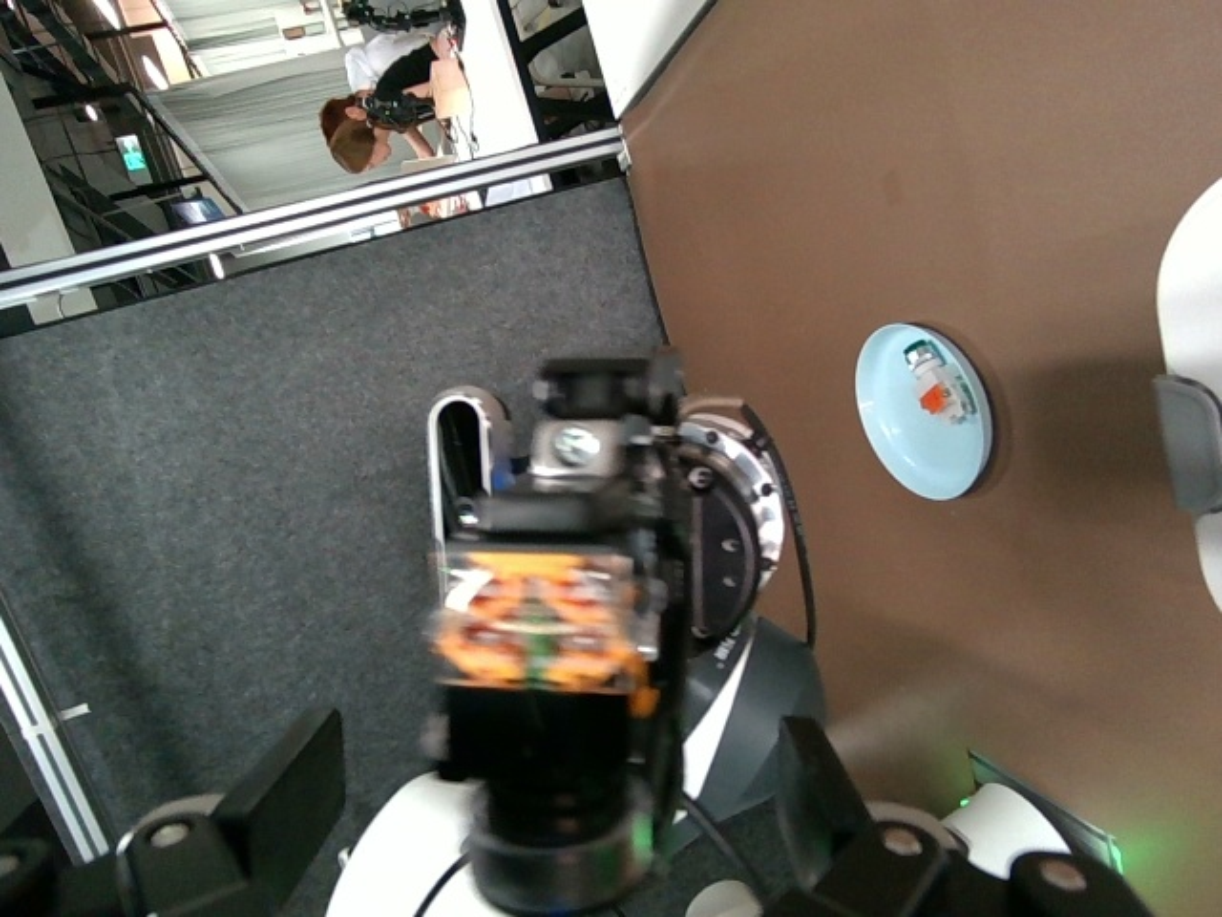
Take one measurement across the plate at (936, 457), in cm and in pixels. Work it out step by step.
Actual span ≈ 18.1 cm
Edge pixels: (883, 327), (965, 491)
Span in the image = √((965 − 883)² + (491 − 327)²) = 183 px
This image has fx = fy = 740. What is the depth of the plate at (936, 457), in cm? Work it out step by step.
Distance = focal length × actual span / span in the image = 740 × 18.1 / 183 = 73.2 cm
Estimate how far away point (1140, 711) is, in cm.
61.3
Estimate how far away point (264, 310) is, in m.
1.226
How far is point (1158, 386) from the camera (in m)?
0.340
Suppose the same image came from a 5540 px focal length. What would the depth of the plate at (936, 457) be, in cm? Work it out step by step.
Distance = focal length × actual span / span in the image = 5540 × 18.1 / 183 = 547.9 cm
